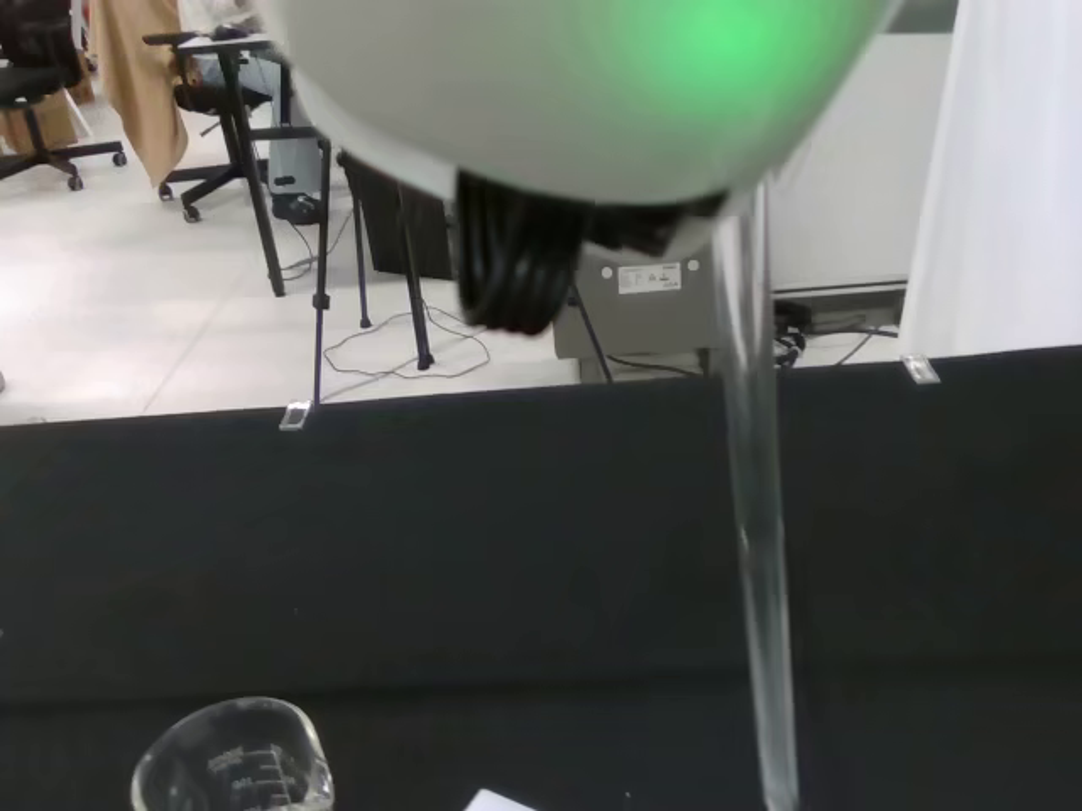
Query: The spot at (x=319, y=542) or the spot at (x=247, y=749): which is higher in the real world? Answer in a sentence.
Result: The spot at (x=247, y=749) is higher.
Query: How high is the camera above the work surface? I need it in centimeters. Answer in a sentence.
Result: It's 38.6 cm up.
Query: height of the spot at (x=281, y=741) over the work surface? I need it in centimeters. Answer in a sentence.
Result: Its height is 7.7 cm.
